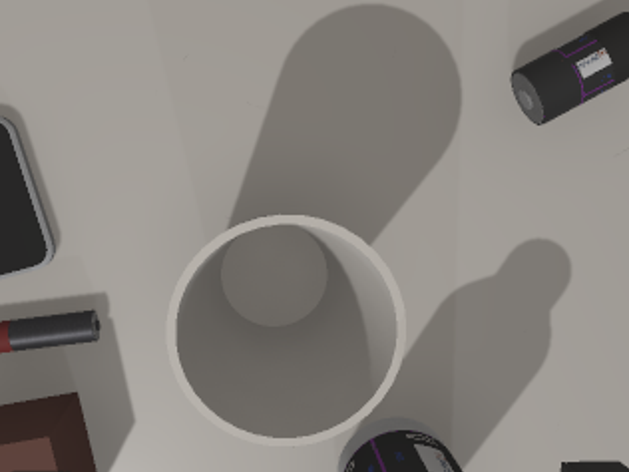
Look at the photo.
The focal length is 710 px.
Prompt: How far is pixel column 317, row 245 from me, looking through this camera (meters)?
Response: Looks like 0.322 meters.

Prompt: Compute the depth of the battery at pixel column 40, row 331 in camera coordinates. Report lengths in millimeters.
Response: Maybe 305 millimeters.

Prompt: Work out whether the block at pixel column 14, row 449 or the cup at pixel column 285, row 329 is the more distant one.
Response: That's the cup.

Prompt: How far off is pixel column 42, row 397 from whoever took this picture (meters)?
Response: About 0.324 meters.

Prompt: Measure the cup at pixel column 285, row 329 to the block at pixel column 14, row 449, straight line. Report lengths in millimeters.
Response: Around 124 millimeters, point to point.

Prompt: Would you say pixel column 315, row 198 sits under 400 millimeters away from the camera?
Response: yes

